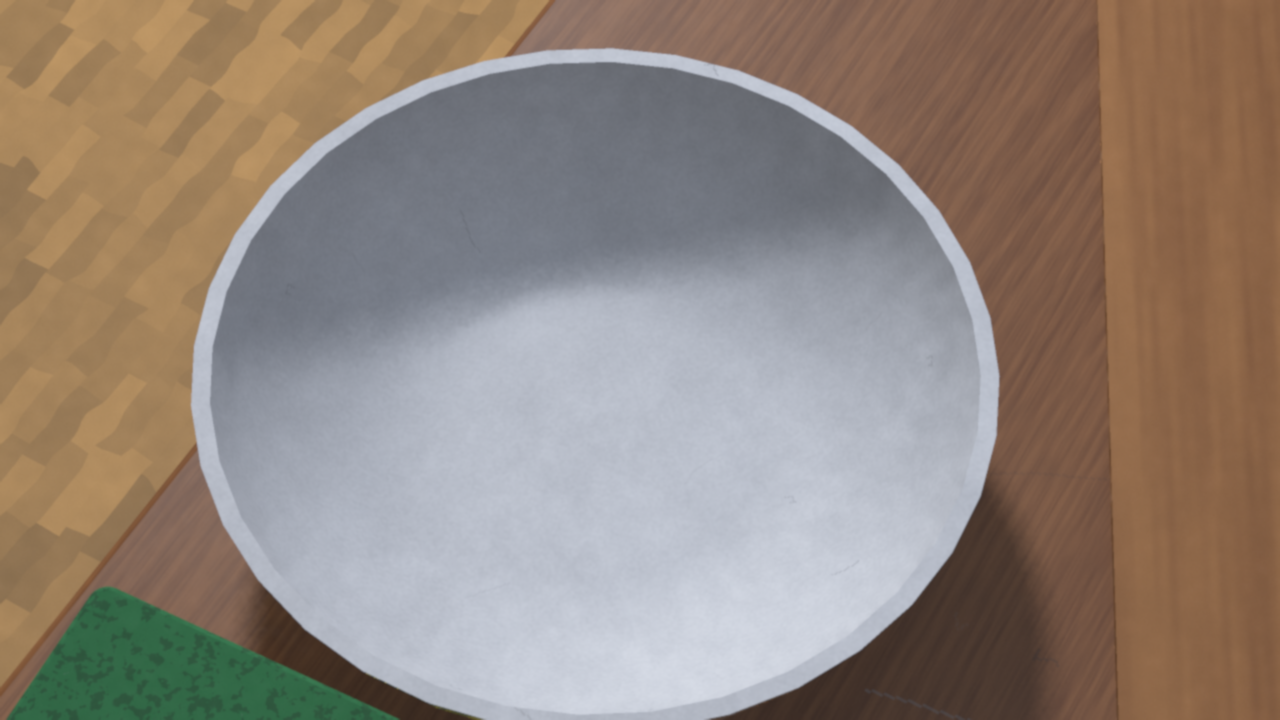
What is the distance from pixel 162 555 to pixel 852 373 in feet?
0.40

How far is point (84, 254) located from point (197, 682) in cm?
104.3

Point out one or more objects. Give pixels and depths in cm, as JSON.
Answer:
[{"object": "bowl", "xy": [595, 389], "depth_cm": 43.4}]

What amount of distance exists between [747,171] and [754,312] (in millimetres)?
25

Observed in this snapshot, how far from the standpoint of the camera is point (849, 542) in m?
0.41

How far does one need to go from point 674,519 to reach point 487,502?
0.105 feet

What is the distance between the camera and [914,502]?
0.41 metres

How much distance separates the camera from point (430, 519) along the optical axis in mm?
419

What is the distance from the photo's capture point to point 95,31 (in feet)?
4.80

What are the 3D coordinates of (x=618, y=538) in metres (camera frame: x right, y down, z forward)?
(-0.004, 0.030, 0.418)

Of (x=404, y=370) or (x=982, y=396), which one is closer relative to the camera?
(x=982, y=396)

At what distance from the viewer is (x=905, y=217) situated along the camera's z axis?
424mm

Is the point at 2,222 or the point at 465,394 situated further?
the point at 2,222

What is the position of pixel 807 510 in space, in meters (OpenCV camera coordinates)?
(0.028, 0.025, 0.420)

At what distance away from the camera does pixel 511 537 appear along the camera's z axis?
0.42m

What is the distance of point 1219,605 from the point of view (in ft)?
1.36

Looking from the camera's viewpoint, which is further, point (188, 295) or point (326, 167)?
point (188, 295)

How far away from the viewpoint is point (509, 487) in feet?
1.39
